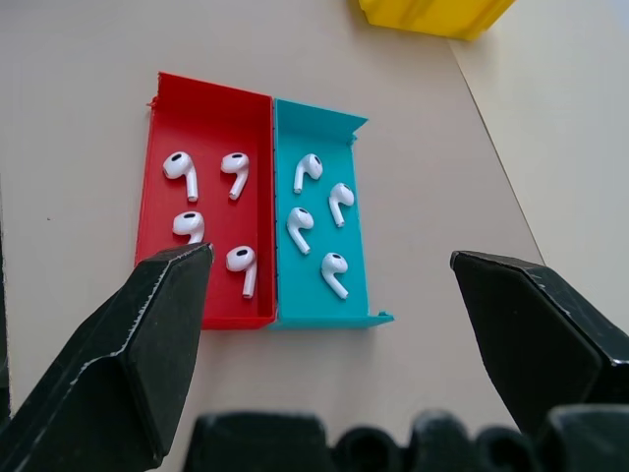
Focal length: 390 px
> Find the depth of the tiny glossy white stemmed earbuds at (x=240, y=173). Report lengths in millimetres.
255
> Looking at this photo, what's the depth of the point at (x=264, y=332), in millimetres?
231
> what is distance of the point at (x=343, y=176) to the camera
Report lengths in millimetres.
295
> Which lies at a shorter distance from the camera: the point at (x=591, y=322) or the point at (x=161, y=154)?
point at (x=591, y=322)
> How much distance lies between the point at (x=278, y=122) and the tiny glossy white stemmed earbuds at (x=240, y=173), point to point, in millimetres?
53
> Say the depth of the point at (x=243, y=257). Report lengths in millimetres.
229
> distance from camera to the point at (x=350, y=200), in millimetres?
279
